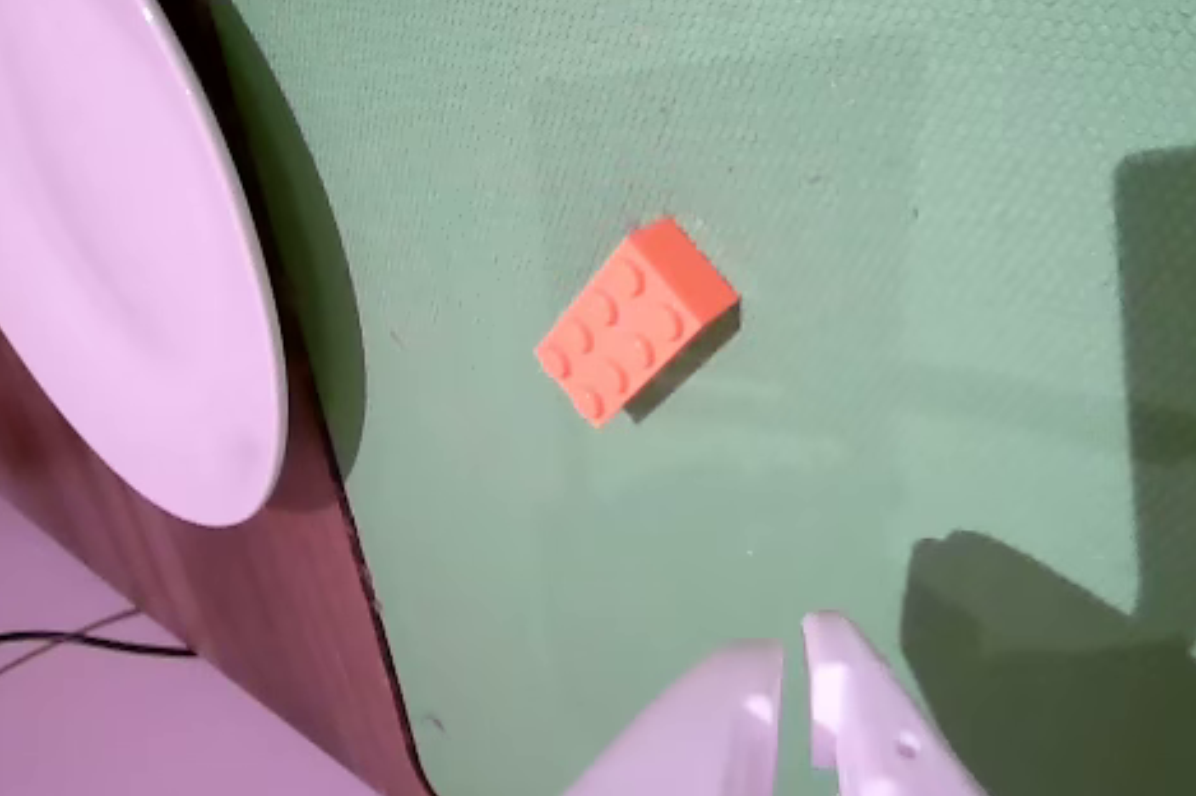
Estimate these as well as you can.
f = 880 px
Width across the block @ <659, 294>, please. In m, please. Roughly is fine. 0.02m or so.
